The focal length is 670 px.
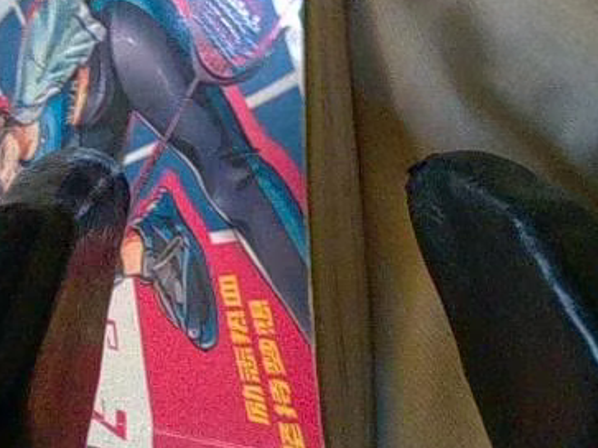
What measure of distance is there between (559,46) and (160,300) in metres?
0.100

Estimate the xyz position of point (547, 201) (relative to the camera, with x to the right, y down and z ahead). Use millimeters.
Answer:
(29, -3, 78)

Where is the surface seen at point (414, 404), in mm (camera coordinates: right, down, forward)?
(19, 30, 116)

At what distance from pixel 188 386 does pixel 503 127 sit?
8.5 centimetres

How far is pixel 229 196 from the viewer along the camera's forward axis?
133mm

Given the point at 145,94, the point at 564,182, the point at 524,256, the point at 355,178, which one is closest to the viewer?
the point at 524,256

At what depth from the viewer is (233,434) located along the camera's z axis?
0.131 metres

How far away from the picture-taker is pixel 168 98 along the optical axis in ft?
0.498

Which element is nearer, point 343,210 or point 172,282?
point 343,210

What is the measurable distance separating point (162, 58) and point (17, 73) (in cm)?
11.5

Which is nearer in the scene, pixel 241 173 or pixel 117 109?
pixel 241 173

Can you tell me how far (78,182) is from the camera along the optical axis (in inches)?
3.30

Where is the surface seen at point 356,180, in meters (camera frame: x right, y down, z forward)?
(0.010, -0.008, 0.120)

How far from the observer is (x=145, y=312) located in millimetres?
157

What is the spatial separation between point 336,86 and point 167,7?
58 mm

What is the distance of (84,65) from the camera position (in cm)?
19.3

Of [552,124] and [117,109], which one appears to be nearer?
[552,124]

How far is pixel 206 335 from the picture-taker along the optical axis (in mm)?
139

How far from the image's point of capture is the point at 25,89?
0.231 meters

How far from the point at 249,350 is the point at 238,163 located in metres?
0.036

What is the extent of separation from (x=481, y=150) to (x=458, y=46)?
1.9cm

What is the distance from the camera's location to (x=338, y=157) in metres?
0.118

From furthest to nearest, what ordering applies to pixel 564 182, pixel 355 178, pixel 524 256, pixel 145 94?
pixel 145 94 > pixel 355 178 > pixel 564 182 > pixel 524 256
